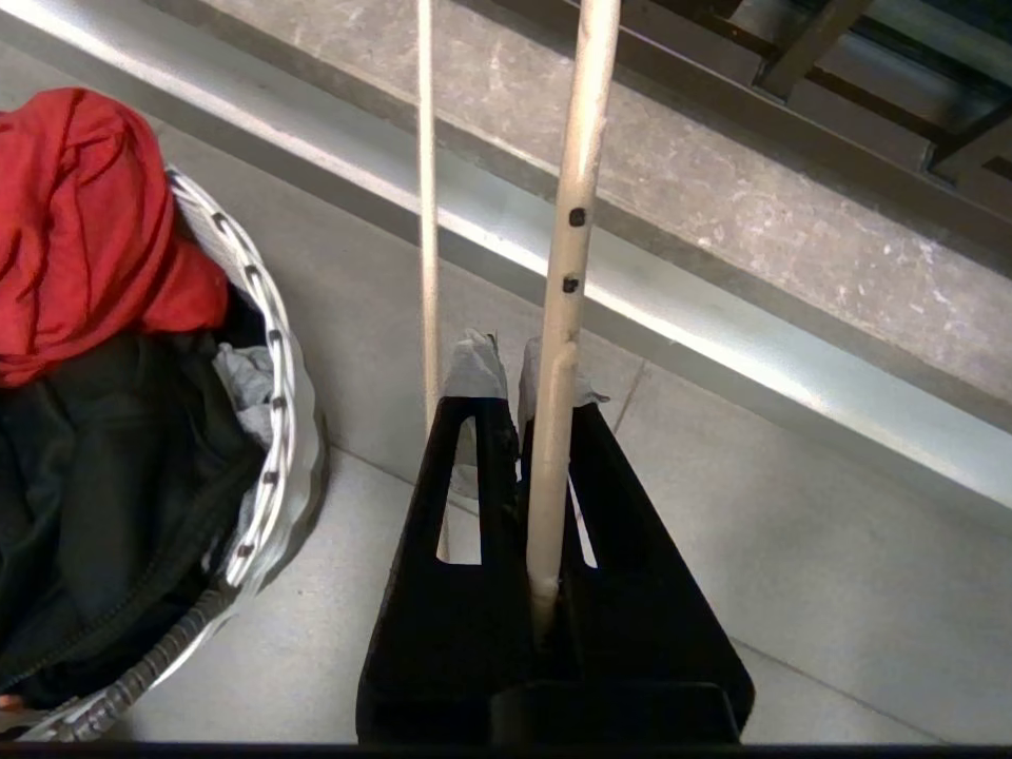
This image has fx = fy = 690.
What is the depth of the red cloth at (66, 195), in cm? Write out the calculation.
True size ≈ 12.5 cm
Edges: (38, 94), (108, 338)
Size in pixels = √((108 − 38)² + (338 − 94)²) = 254 px
Depth = focal length × true size ÷ size in pixels = 690 × 12.5 ÷ 254 = 34.0 cm
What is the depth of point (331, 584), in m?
0.70
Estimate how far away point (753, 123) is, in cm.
45.4
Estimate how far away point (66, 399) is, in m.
0.37
